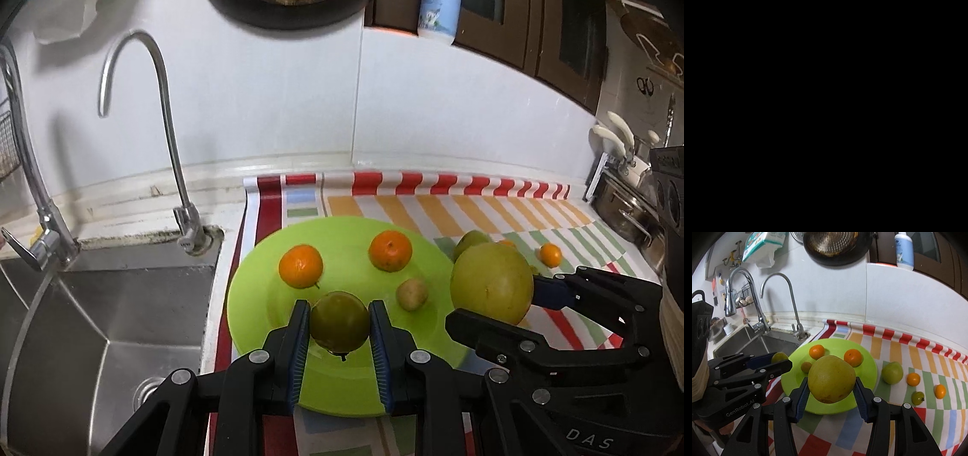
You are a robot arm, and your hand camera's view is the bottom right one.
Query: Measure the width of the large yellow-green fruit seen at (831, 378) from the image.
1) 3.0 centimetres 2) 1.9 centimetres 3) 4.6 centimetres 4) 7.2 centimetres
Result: 3
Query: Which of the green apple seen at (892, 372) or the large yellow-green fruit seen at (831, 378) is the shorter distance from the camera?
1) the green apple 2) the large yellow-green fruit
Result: 2
